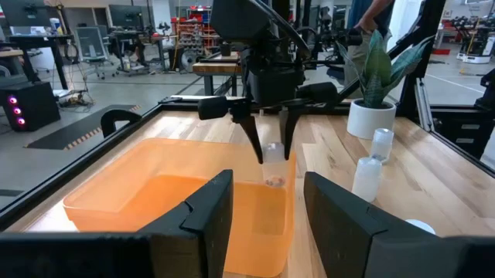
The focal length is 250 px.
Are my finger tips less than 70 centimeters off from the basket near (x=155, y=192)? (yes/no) yes
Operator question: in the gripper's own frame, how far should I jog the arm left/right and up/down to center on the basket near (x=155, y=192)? 16.1 centimeters to the left, 15.7 centimeters down
